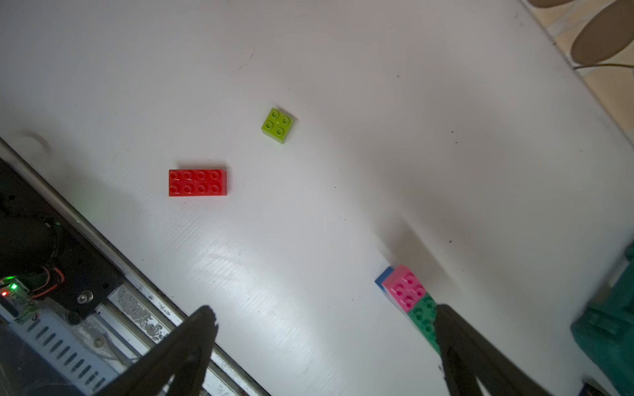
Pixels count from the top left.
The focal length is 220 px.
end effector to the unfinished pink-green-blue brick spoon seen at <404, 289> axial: 0.124 m
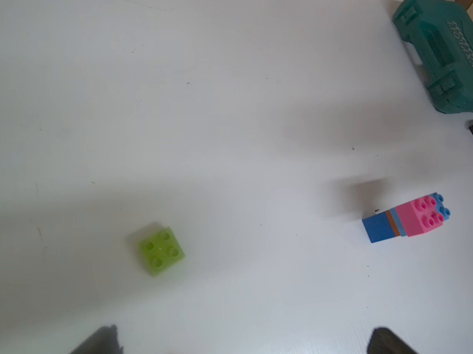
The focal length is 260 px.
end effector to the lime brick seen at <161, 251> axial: 0.121 m
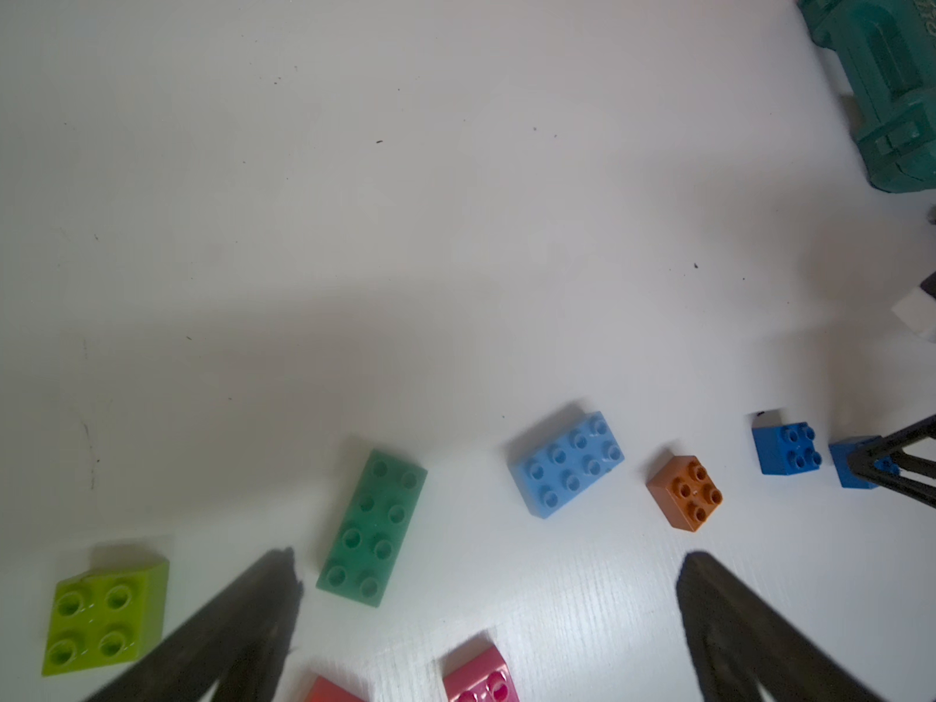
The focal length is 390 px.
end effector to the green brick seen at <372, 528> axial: 0.072 m
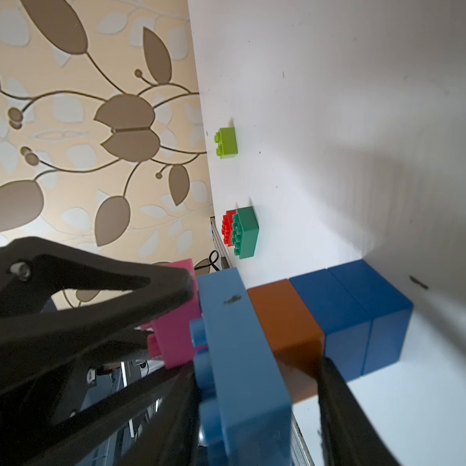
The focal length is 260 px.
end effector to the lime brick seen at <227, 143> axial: 0.269 m
